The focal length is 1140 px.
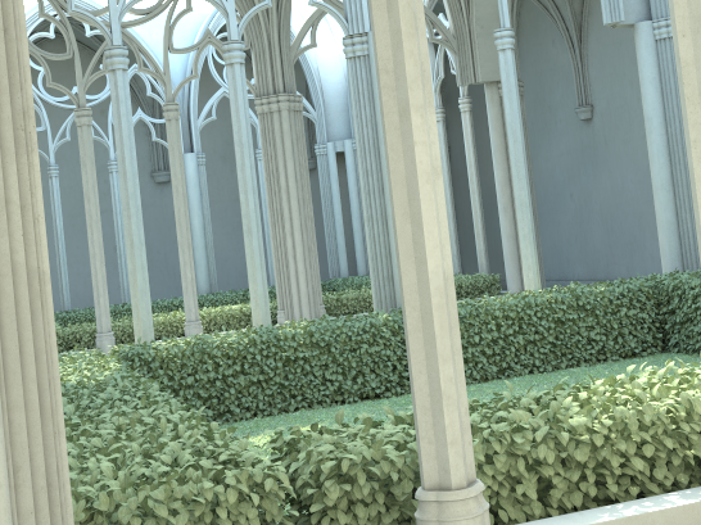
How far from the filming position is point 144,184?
29.4 meters

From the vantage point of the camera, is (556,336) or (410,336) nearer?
(410,336)

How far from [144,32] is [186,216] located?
1063 centimetres

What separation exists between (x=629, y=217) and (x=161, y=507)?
20.1 metres

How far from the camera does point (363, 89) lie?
12.9 metres

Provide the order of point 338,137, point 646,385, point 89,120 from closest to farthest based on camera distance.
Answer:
point 646,385, point 89,120, point 338,137

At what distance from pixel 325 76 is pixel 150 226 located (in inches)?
247

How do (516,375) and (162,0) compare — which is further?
(162,0)

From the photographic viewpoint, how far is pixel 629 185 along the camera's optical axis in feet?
75.5

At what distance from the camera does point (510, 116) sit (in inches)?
533

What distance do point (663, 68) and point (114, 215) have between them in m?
14.3

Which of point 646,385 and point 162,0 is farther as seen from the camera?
point 162,0

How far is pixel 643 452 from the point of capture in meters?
4.77

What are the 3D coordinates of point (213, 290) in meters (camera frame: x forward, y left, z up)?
(25.59, 3.05, -0.62)

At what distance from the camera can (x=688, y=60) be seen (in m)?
4.48

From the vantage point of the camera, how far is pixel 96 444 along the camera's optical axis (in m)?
5.19

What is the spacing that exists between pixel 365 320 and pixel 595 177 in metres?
13.3

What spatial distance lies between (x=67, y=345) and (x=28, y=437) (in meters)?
13.8

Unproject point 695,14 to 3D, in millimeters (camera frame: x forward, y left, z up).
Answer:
(4451, -1375, 987)

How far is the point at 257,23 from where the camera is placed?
56.8 ft

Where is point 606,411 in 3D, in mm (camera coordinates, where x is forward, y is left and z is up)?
(4874, -1092, -632)

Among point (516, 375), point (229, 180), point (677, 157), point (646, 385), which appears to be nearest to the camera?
point (646, 385)

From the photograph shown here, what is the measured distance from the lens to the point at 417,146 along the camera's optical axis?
13.3 ft
